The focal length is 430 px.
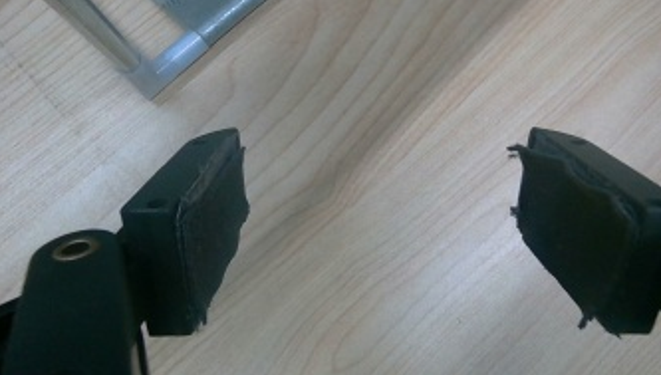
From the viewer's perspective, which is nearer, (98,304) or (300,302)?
(98,304)

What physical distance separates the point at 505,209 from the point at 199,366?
5.72 inches

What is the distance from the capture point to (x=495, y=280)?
18.5cm

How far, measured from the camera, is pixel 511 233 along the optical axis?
188 millimetres

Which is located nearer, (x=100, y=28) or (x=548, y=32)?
(x=100, y=28)

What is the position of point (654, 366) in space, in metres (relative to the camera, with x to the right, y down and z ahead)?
(0.141, 0.078, 0.182)

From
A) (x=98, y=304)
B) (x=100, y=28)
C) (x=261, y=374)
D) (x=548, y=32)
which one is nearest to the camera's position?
(x=98, y=304)

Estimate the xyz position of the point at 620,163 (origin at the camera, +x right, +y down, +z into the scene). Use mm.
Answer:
(59, -5, 85)

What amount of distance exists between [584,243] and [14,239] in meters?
0.207

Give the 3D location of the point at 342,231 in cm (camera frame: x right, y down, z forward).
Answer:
(0.5, 1.9, 18.7)

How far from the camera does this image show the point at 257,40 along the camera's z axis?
0.198 metres

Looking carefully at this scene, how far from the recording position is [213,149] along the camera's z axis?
0.099m

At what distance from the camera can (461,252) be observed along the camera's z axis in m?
0.187

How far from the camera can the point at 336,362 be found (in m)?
0.180

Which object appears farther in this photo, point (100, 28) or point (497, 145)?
point (497, 145)

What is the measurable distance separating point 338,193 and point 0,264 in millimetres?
141

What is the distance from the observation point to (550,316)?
0.603 feet

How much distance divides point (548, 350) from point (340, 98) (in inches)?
5.62

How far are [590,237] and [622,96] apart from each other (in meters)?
0.158

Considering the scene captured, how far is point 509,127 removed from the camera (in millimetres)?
195

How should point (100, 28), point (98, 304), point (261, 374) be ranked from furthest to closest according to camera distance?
point (261, 374) → point (100, 28) → point (98, 304)

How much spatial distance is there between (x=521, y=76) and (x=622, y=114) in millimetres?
52

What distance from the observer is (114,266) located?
0.071 metres
